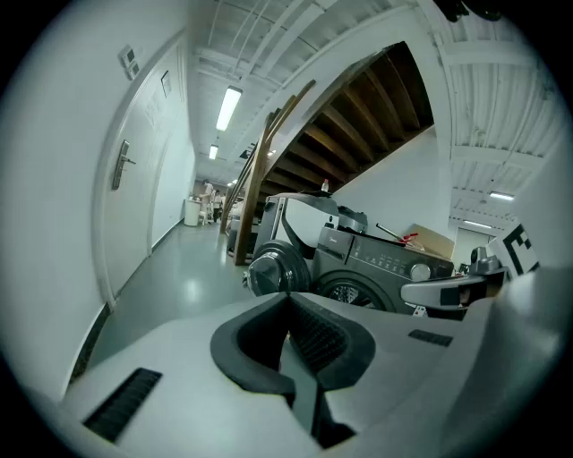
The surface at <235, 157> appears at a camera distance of 442.2 cm.
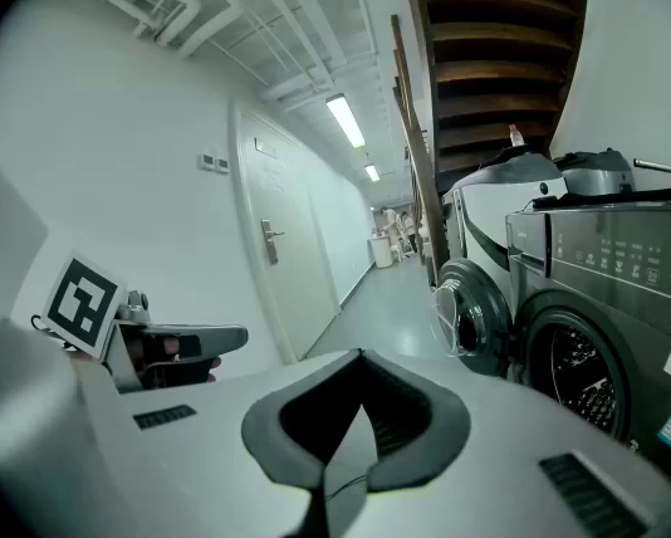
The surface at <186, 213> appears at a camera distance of 87.9 cm.
